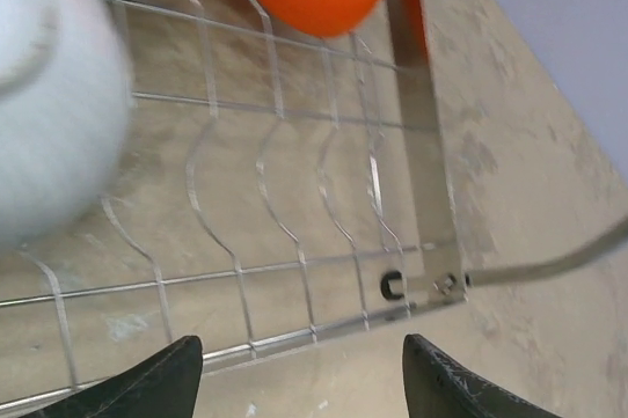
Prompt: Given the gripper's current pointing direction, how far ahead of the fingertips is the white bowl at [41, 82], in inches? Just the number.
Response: 1.3

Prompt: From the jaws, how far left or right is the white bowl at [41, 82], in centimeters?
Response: 6.6 to the left

